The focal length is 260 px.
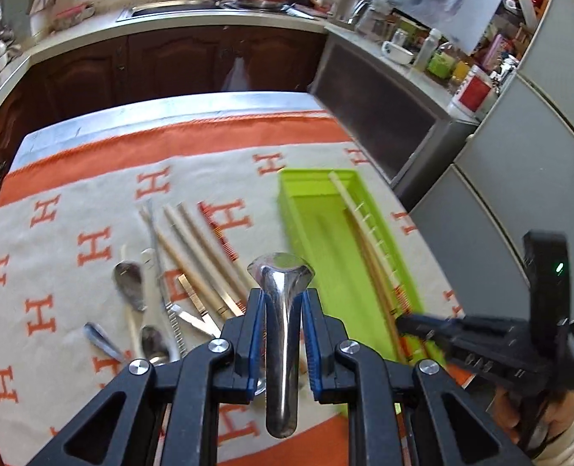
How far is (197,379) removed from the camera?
62mm

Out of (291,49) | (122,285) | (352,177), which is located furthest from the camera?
(291,49)

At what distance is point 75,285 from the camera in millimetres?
215

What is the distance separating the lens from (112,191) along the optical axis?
291 millimetres

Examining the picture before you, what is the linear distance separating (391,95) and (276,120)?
46.7 centimetres

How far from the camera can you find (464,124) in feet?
1.804

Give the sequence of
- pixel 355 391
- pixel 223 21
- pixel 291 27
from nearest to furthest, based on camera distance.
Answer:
pixel 355 391 → pixel 223 21 → pixel 291 27

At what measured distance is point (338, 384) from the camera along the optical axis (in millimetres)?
67

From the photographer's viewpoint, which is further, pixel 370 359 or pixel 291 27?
pixel 291 27

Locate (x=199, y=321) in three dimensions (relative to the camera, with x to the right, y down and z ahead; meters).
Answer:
(-0.086, 0.088, 0.237)

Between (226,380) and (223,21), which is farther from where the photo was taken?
(223,21)

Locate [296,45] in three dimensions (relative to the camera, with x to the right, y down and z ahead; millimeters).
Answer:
(43, -735, 828)

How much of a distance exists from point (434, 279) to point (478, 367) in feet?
0.807

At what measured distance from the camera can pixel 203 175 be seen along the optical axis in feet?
1.123

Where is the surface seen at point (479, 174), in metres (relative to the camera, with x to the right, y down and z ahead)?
(0.501, -0.150, 0.531)

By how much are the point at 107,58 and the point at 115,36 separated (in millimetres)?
81

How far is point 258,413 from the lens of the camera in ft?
0.662

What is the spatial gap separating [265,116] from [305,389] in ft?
1.464

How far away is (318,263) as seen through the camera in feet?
1.008

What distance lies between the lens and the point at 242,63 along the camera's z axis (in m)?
0.810

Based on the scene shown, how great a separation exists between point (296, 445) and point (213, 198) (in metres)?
0.303

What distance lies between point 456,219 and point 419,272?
408 mm

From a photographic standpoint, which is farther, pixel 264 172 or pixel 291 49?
pixel 291 49
